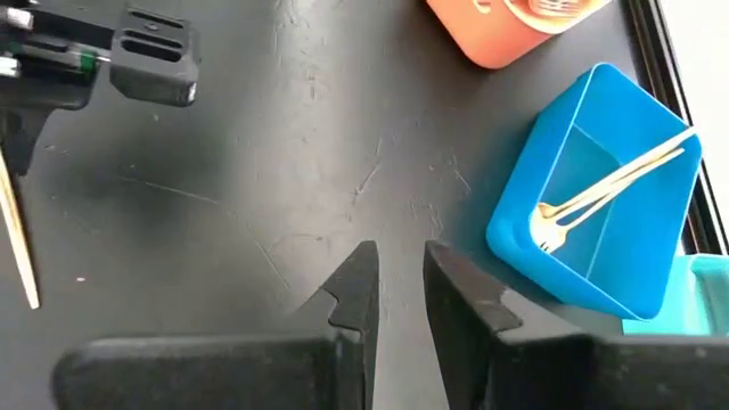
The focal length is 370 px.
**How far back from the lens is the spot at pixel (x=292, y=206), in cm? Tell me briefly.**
The camera is 28.2 cm from the spot at pixel (x=292, y=206).

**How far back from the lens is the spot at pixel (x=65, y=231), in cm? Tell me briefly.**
The camera is 24.0 cm from the spot at pixel (x=65, y=231).

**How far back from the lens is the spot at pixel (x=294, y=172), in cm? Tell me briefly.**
The camera is 28.8 cm from the spot at pixel (x=294, y=172).

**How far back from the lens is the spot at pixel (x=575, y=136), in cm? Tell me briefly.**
The camera is 37.5 cm from the spot at pixel (x=575, y=136).

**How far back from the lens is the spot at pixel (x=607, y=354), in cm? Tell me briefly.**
The camera is 3.7 cm from the spot at pixel (x=607, y=354).

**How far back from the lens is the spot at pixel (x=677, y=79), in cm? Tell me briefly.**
The camera is 42.0 cm from the spot at pixel (x=677, y=79).

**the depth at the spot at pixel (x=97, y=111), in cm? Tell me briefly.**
Somewhere near 26.1 cm.

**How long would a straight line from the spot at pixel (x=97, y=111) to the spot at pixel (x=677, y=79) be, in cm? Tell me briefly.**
Around 57.5 cm.

